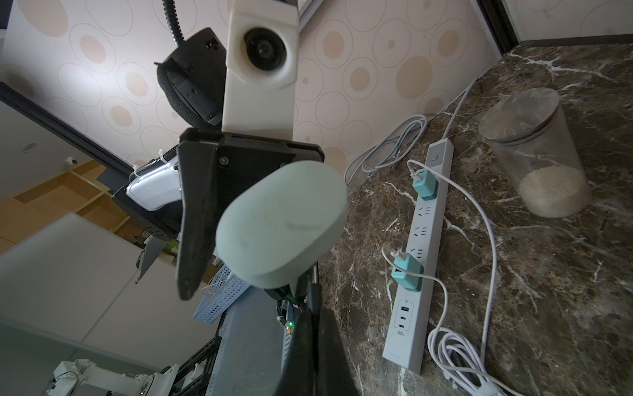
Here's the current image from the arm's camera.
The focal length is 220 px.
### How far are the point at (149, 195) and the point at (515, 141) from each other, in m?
0.488

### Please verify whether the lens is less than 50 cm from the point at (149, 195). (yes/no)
yes

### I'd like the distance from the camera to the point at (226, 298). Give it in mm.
913

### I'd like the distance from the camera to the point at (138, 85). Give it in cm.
62.0

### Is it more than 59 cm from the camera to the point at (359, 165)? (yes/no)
yes

